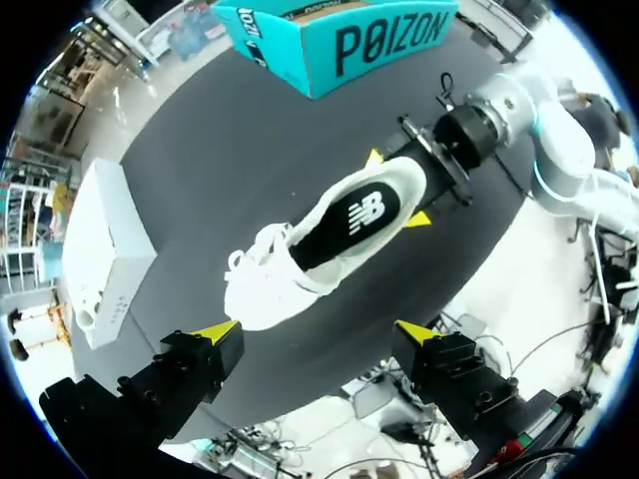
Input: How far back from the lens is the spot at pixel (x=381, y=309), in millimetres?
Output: About 292 millimetres from the camera.
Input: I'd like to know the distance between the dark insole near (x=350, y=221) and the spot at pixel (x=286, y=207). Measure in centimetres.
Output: I'd say 10.0 centimetres.
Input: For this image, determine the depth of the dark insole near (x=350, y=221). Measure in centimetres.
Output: I'd say 25.3 centimetres.
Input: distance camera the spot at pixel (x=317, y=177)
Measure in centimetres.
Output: 29.3 centimetres, roughly.
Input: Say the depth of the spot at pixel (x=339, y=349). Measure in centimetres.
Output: Roughly 29.6 centimetres from the viewpoint.
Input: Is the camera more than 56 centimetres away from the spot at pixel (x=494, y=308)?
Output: yes
